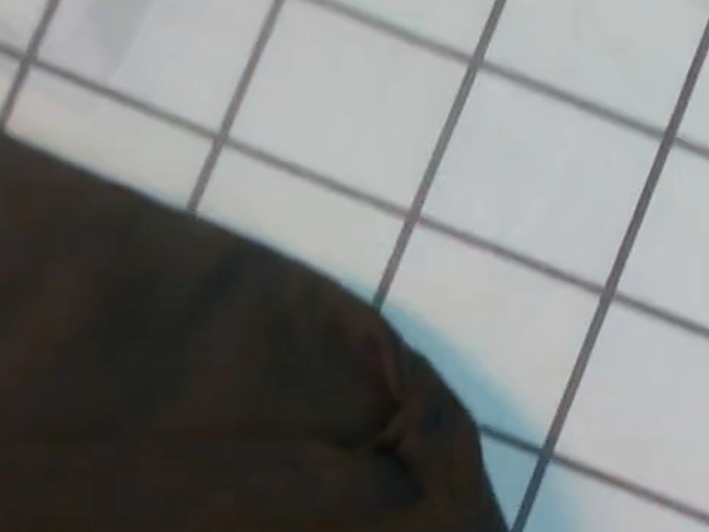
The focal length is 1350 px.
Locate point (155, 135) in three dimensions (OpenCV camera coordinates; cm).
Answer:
(-4.3, -2.9, 29.7)

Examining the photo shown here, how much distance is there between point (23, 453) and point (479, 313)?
0.103m

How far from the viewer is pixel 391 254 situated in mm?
300

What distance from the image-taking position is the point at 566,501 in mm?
291

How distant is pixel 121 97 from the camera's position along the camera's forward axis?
29.6cm

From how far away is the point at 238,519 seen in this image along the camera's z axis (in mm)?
276

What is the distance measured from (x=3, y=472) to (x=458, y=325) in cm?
10.3

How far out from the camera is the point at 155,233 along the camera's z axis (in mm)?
289

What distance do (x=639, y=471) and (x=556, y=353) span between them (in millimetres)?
31

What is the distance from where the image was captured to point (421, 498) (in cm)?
27.4

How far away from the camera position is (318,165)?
301 mm

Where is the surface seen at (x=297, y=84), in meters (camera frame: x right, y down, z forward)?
(-0.013, -0.040, 0.302)

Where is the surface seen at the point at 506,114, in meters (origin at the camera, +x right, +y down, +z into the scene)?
(0.034, -0.033, 0.307)

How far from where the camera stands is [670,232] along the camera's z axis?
304 millimetres

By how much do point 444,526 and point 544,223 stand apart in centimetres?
7.3

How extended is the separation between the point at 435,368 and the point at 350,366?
21 millimetres

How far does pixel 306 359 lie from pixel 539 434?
0.054 m

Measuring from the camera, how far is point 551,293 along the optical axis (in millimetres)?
300
